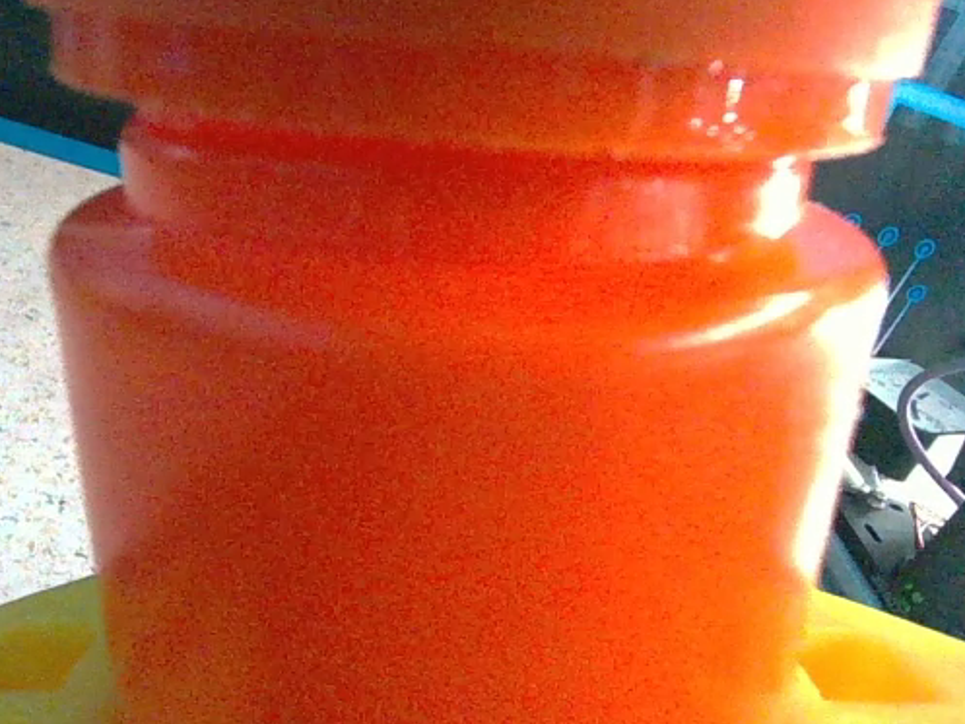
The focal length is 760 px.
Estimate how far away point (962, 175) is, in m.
0.609
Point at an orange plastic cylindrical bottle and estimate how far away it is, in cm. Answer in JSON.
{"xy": [468, 321], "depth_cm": 4.5}
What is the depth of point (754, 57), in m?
0.044
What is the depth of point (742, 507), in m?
0.050
